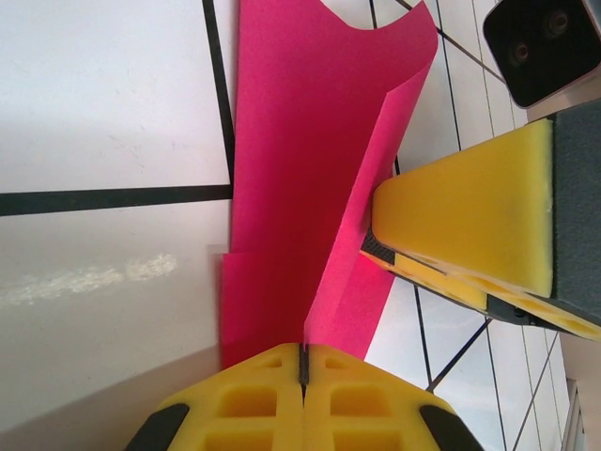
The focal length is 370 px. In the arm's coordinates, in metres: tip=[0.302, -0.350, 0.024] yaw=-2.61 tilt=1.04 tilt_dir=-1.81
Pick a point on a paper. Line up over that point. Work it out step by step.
Paper: pixel (329, 89)
Where the gripper would land: (264, 357)
Gap right in the picture ≈ 0.014 m
Gap up in the picture ≈ 0.082 m
Picture right, in the arm's axes = (cos(yaw), sin(yaw)) = (cos(-2.61), sin(-2.61)) = (-0.862, -0.507)
Picture up, in the arm's axes = (-sin(yaw), cos(yaw)) = (0.507, -0.862)
Move = gap right × picture right + gap up × picture up = 0.014 × (-0.862, -0.507) + 0.082 × (0.507, -0.862) = (0.030, -0.078) m
New position = tip + move = (0.302, -0.350) + (0.030, -0.078) = (0.332, -0.428) m
Distance to move = √(0.030² + (-0.078)²) = 0.084 m
Already lined up (within 0.02 m)? 0.084 ≥ 0.02, so no
